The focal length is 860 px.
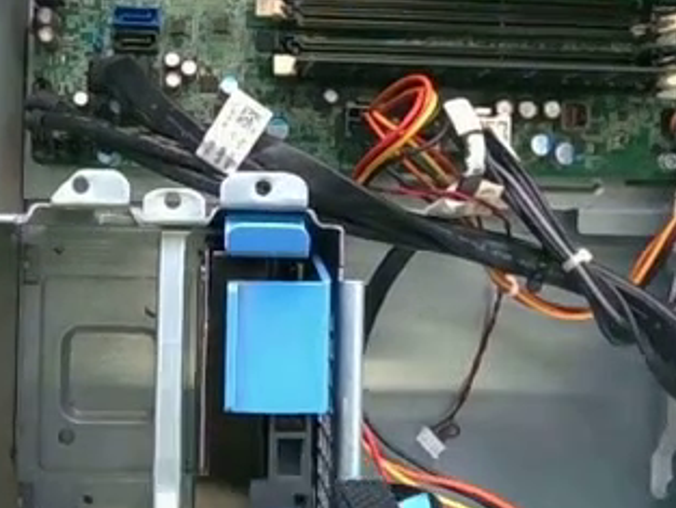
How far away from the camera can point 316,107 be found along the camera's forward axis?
31.2cm

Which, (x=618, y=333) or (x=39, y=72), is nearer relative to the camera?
(x=618, y=333)

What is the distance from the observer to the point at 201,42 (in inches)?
12.03

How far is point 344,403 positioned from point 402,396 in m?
0.16

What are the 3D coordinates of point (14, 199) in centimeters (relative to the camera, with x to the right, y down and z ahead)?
(-10.9, -1.8, 28.0)

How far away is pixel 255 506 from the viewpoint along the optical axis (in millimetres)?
177

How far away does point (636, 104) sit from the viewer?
1.088 ft

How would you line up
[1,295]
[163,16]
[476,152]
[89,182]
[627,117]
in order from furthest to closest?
[627,117], [163,16], [1,295], [476,152], [89,182]

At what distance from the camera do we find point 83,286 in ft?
1.04

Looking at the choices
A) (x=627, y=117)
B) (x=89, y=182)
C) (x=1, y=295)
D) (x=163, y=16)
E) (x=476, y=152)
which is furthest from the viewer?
(x=627, y=117)

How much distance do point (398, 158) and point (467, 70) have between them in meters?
0.06

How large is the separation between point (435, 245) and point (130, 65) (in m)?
0.11

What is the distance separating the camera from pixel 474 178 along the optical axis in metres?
0.26

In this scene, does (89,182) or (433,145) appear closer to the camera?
(89,182)

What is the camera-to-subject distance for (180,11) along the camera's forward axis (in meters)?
0.30

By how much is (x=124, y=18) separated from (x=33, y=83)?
1.57 inches

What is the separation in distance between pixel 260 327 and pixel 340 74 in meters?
0.15

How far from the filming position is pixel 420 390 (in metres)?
0.34

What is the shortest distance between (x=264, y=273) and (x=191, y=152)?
8.3cm

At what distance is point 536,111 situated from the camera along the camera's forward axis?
321 millimetres

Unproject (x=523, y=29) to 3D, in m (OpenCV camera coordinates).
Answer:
(0.067, -0.082, 0.315)

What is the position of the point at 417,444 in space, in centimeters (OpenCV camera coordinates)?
(3.0, 7.3, 34.0)

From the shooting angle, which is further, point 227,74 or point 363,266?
point 363,266
